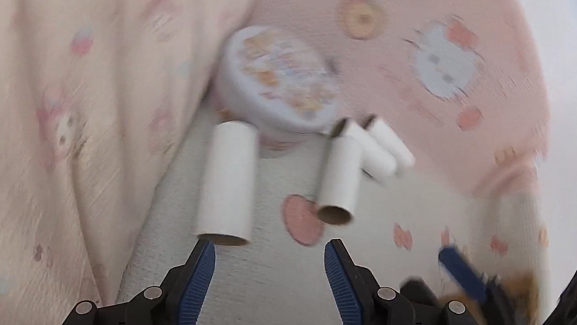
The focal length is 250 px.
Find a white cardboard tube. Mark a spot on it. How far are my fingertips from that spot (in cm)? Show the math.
Where the fingertips would meet: at (273, 246), depth ≈ 13.1 cm
White cardboard tube: at (225, 214), depth ≈ 17.5 cm
Forward = object depth − fingertip depth = 17.5 − 13.1 = 4.4 cm
Right of the fingertips ≈ -3.4 cm
Down from the fingertips ≈ -1.2 cm
Distance = √(forward² + right² + down²) = √(4.4² + (-3.4)² + (-1.2)²) = 5.7 cm
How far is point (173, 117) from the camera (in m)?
0.18
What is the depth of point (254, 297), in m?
0.20
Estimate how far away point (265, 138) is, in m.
0.23
